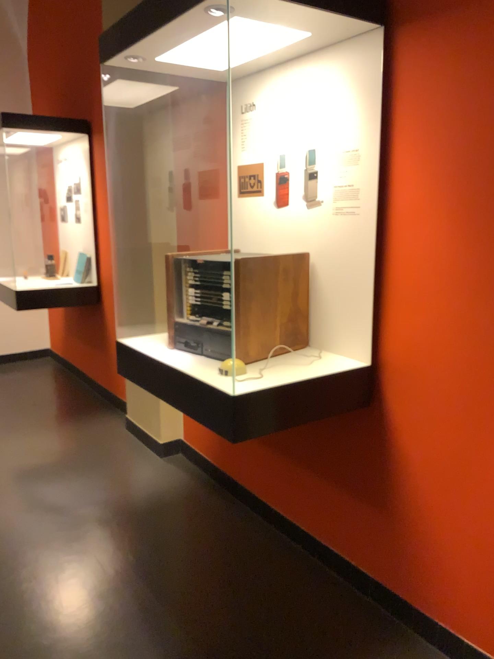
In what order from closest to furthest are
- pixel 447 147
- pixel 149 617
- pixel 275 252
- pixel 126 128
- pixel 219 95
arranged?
1. pixel 447 147
2. pixel 149 617
3. pixel 275 252
4. pixel 219 95
5. pixel 126 128

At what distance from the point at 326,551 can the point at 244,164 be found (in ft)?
5.52

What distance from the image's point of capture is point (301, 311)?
207 cm

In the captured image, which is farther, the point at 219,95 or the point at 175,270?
the point at 219,95

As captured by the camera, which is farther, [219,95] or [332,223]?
[219,95]

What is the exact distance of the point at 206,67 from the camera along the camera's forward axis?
2133mm

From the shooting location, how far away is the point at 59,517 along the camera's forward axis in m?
2.62

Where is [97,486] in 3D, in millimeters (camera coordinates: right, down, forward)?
(-787, 872, 2928)

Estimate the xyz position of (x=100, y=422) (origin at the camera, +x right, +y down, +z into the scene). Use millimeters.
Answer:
(-1017, 697, 3848)

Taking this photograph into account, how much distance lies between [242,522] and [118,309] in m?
1.58

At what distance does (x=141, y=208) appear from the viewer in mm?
3086

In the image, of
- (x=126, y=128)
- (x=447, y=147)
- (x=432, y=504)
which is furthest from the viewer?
(x=126, y=128)

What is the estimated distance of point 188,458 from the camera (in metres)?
3.24

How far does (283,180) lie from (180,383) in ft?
3.05

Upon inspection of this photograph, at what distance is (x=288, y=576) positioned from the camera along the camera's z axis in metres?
2.19

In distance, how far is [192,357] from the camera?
6.59ft

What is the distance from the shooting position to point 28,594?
2098mm

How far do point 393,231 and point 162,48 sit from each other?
1.00 meters

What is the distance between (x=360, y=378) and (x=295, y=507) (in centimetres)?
82

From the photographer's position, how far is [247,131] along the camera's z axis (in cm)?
239

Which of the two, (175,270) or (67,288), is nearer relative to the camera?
(175,270)

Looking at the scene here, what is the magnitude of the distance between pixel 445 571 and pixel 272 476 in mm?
930

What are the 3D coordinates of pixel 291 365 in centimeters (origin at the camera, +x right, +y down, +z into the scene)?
(15, 15, 190)
